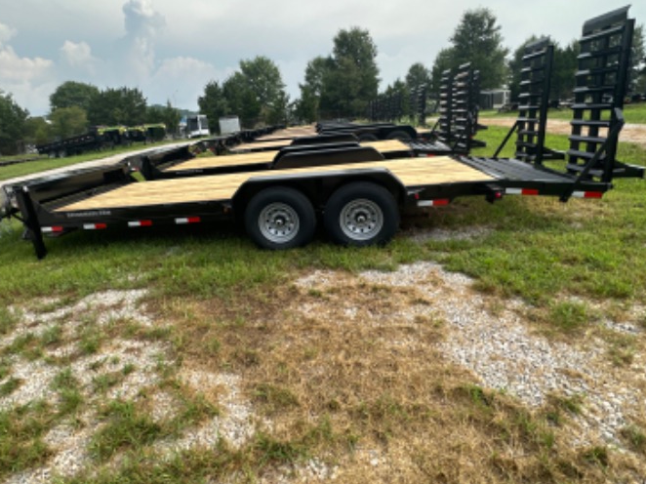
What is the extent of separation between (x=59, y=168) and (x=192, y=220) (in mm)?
20048

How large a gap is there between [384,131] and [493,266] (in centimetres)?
847

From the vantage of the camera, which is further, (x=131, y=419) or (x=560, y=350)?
(x=560, y=350)

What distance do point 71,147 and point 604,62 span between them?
3650cm

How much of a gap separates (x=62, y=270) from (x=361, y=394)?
392cm

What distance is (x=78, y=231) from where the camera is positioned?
609cm

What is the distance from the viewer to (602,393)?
2.22m

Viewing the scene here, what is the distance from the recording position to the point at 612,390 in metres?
2.23

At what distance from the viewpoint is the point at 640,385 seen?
2265mm

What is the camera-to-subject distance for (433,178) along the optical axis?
186 inches

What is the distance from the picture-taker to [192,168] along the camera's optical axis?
281 inches

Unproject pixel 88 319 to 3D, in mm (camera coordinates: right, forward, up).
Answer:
(-2101, 3232, -684)

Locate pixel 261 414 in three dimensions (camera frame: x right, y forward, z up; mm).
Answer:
(-356, 2127, -954)

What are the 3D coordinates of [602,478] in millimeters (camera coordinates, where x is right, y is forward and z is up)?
(1185, 1766, -1006)

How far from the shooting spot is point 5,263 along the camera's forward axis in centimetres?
482

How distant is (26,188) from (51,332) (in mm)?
2398

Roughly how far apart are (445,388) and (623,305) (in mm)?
1755

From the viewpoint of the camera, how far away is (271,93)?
219 ft

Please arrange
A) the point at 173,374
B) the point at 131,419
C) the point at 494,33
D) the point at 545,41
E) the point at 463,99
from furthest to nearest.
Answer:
1. the point at 494,33
2. the point at 463,99
3. the point at 545,41
4. the point at 173,374
5. the point at 131,419

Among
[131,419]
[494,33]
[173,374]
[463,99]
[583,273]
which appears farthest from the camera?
[494,33]

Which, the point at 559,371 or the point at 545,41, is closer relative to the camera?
the point at 559,371

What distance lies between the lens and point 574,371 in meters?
2.39
